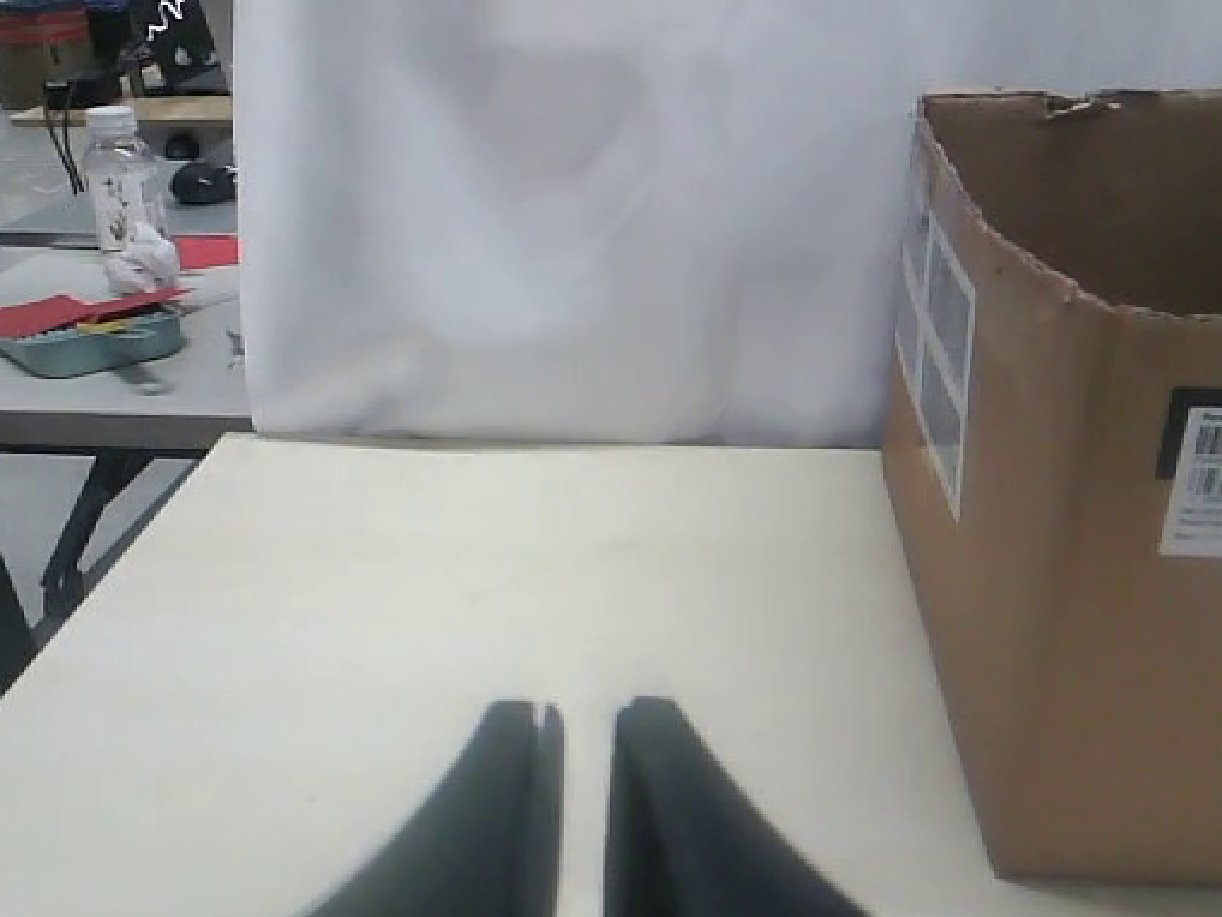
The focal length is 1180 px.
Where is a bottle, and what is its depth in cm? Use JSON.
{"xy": [121, 166], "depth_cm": 103.8}
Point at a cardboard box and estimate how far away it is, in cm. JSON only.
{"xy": [1129, 426], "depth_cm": 31.3}
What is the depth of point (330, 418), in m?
0.71
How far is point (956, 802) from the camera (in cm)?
42.2
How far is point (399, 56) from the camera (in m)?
0.62
